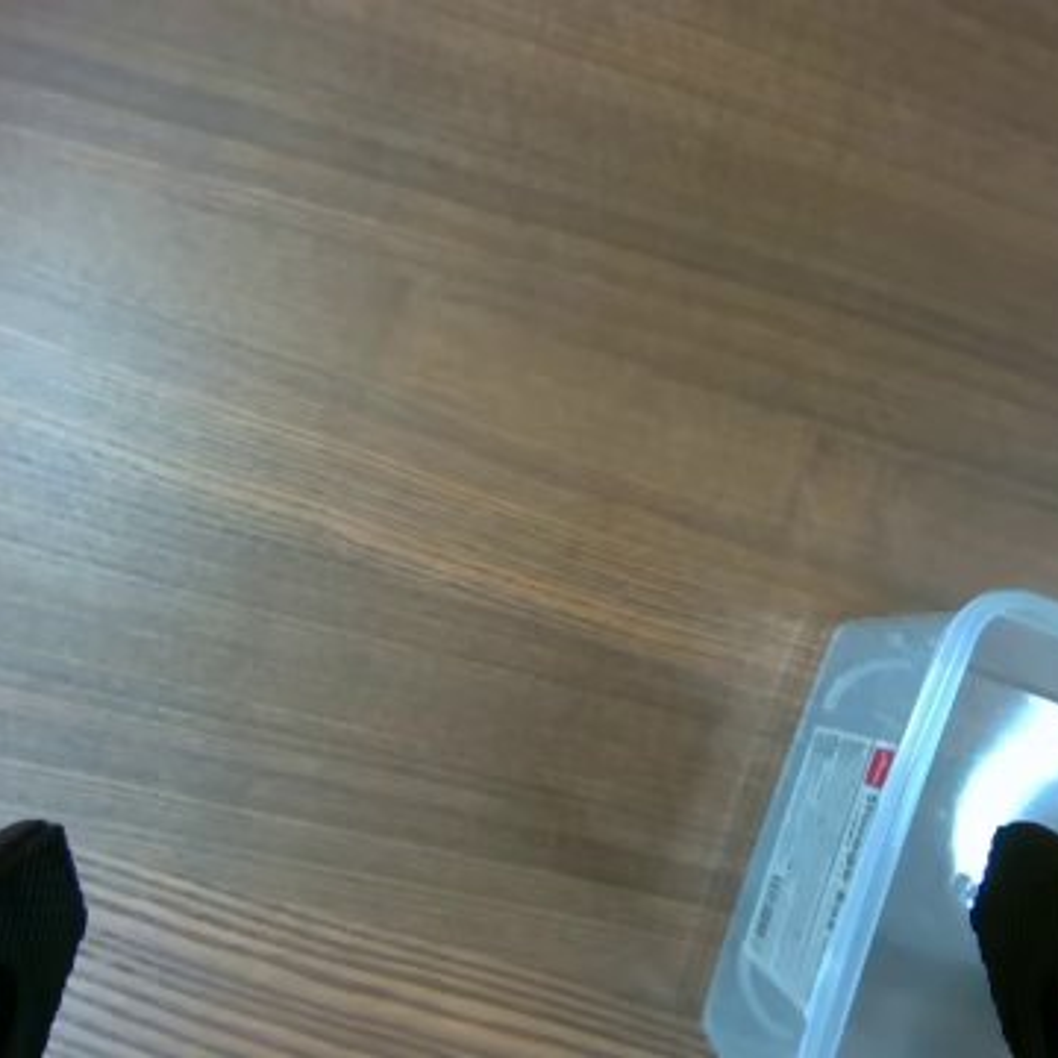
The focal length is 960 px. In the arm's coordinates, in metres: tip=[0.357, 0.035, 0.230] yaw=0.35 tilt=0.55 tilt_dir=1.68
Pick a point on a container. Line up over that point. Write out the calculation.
Container: pixel (994, 715)
Spot straight below the gripper: (430, 683)
Error right in the picture ≈ 0.216 m
Error up in the picture ≈ -0.013 m
Picture right, in the arm's axes = (cos(yaw), sin(yaw)) = (cos(0.35), sin(0.35)) = (0.939, 0.343)
Picture up, in the arm's axes = (-sin(yaw), cos(yaw)) = (-0.343, 0.939)
Move = error right × picture right + error up × picture up = 0.216 × (0.939, 0.343) + (-0.013) × (-0.343, 0.939) = (0.207, 0.062) m
Target = tip + move = (0.357, 0.035) + (0.207, 0.062) = (0.564, 0.097) m
Distance to move = √(0.207² + 0.062²) = 0.216 m
Already lined up (within 0.02 m)? 0.216 ≥ 0.02, so no
